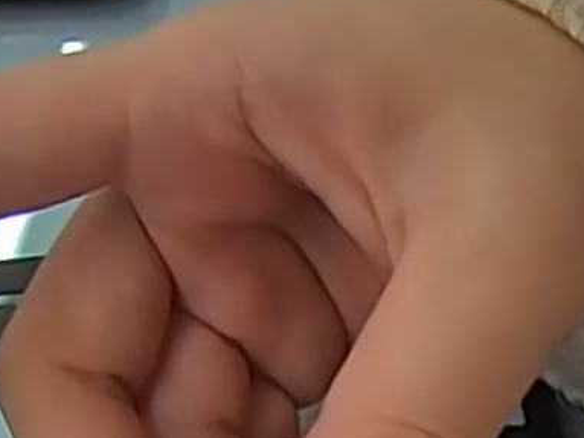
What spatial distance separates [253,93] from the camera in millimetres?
156

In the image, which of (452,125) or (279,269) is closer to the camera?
(452,125)

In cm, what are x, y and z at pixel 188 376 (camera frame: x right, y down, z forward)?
(-1.5, 2.3, 17.5)

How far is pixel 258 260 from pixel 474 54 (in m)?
0.045

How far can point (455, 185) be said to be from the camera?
15.2cm

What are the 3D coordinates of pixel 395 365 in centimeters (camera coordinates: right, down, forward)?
(1.3, 1.8, 14.7)

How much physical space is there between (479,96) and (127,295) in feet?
0.183

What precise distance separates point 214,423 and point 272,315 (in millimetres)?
19

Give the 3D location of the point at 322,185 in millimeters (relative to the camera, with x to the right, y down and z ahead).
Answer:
(4, -5, 161)

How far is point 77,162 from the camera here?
0.155 metres

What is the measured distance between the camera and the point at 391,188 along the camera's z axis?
0.520ft

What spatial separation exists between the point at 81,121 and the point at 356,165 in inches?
1.46

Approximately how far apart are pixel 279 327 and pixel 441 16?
0.173 feet

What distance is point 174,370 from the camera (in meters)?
0.175

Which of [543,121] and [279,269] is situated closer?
[543,121]

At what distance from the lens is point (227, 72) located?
0.156m

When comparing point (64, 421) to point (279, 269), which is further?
point (279, 269)

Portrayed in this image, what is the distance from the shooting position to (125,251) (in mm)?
169

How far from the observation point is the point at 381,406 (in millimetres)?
145

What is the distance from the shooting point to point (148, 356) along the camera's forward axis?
0.552 ft
